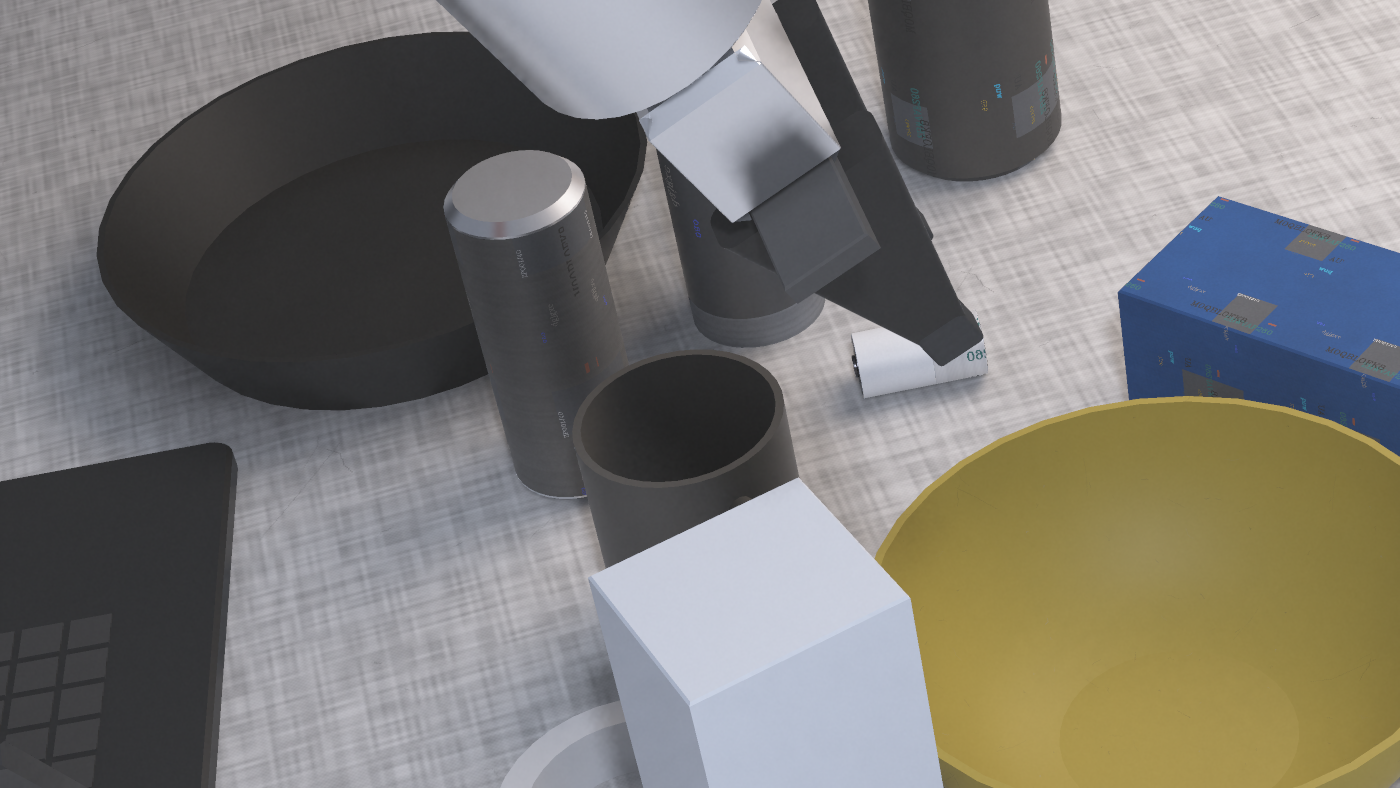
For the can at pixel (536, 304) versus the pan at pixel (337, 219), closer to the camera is the can.
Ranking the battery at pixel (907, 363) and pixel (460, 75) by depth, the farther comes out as pixel (460, 75).
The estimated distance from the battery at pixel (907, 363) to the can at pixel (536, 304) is 15.6 cm.
